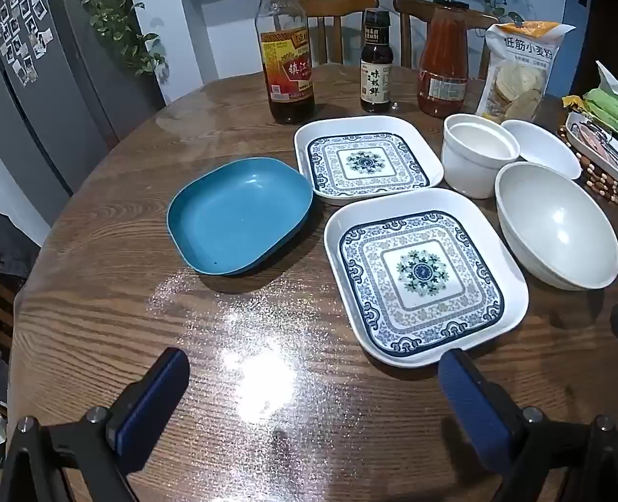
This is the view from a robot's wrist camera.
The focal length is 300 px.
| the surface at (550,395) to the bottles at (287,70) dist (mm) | 425 |
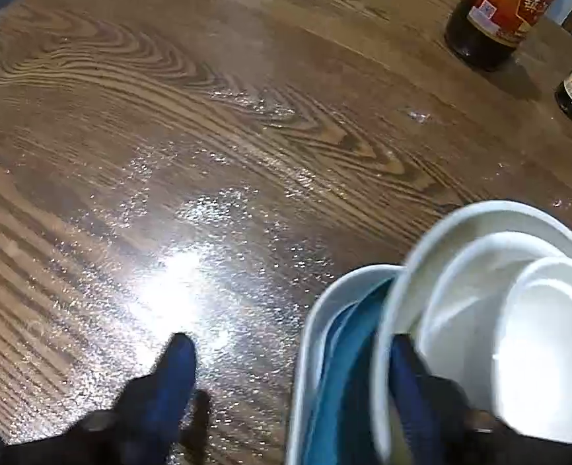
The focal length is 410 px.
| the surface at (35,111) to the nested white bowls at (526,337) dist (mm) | 271 |
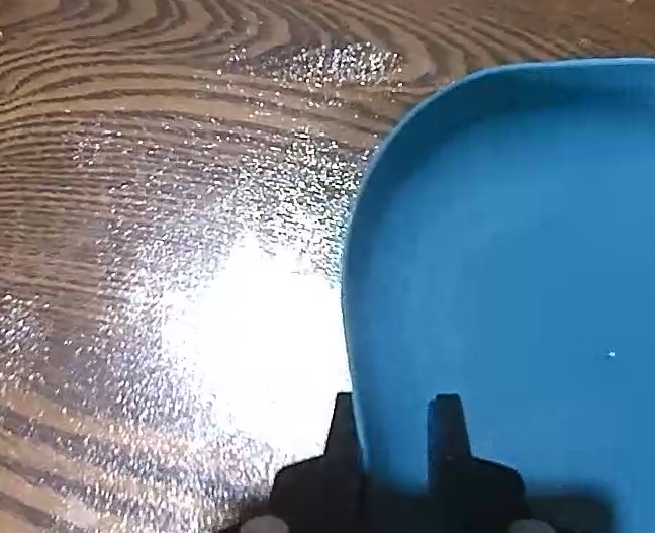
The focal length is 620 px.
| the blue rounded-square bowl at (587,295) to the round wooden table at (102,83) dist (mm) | 151 |
